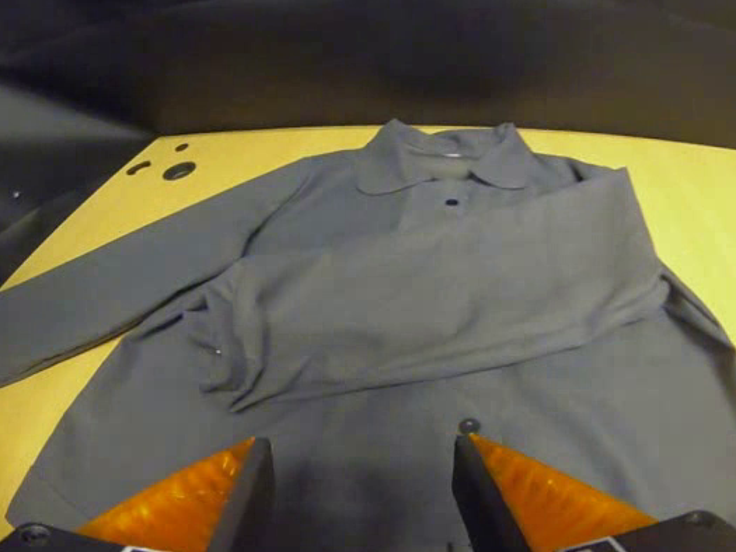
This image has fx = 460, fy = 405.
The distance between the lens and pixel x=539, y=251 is 38.2 cm.
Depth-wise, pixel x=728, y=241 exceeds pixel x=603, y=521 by 28.6 cm.
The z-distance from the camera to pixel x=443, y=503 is 23.3 cm.
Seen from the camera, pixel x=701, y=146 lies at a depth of 51.9 cm.
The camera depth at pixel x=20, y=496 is 22.9 cm.
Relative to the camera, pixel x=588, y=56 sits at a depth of 44.5 cm.
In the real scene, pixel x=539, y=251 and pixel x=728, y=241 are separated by 23.7 cm, point to point.
